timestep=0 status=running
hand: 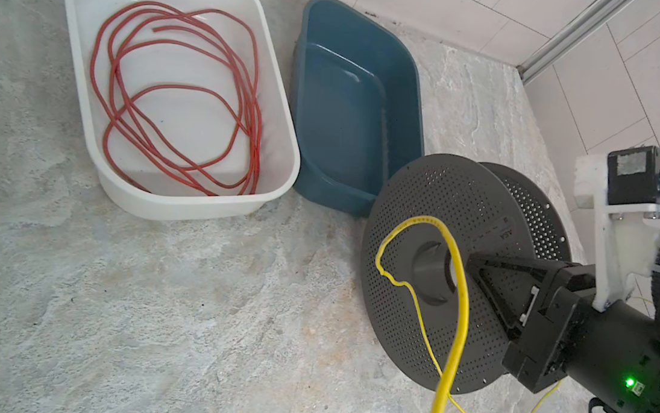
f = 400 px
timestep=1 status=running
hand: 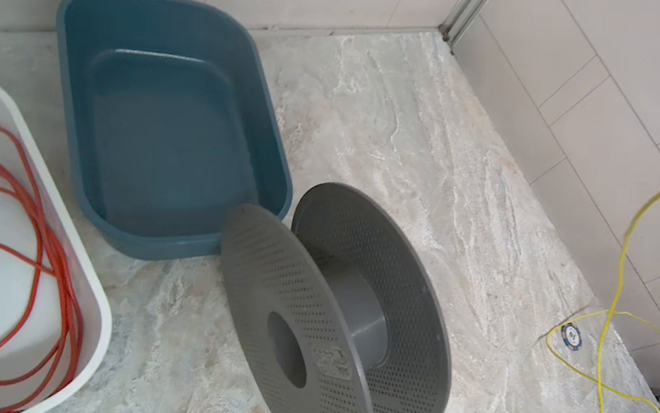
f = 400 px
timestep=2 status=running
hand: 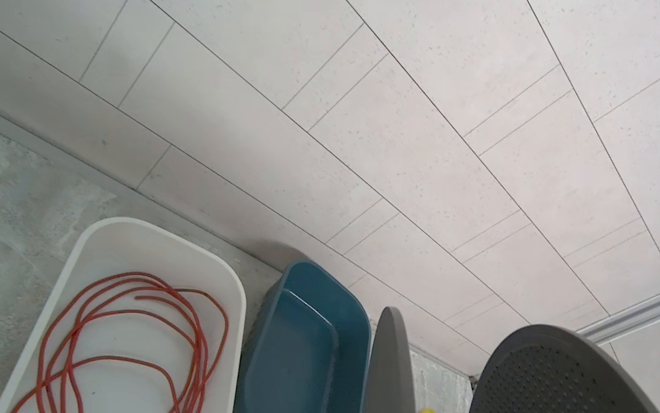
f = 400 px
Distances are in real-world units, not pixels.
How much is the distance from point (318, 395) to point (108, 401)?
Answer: It comes to 25.2 cm.
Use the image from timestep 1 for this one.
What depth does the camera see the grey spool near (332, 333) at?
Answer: Close to 21.7 cm.
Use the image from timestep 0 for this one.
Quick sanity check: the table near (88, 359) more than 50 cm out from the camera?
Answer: Nope
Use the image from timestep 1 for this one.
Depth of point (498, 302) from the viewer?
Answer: Close to 51.2 cm.
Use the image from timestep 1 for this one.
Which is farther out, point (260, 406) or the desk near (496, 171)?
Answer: The desk near (496, 171) is more distant.
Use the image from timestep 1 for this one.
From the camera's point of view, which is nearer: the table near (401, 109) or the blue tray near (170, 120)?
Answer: The blue tray is closest.
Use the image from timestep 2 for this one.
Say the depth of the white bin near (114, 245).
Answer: About 44.0 cm.
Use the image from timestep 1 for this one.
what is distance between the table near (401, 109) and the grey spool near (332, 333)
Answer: The distance is about 45.3 cm.
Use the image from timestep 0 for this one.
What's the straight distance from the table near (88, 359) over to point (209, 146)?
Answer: roughly 20.2 cm
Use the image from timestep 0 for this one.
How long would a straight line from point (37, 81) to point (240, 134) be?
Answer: It's about 16.2 cm.
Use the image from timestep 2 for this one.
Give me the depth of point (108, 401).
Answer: Its depth is about 38.8 cm.
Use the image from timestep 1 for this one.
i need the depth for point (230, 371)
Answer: 36.6 cm, roughly.
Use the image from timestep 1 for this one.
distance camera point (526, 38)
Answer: Roughly 67.6 cm from the viewpoint.
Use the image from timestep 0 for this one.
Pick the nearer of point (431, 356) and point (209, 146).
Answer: Point (431, 356) is nearer the lens.
